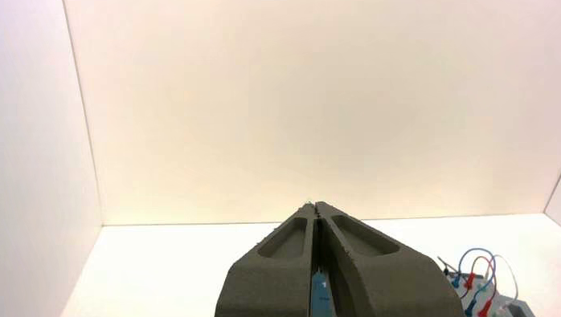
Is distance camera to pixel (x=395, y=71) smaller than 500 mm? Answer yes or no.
No.

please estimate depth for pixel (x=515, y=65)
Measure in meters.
0.714

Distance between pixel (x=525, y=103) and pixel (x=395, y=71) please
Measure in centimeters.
33.2

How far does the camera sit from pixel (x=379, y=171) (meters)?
0.794

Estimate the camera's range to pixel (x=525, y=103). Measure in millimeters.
760

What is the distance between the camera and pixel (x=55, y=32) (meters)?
0.543

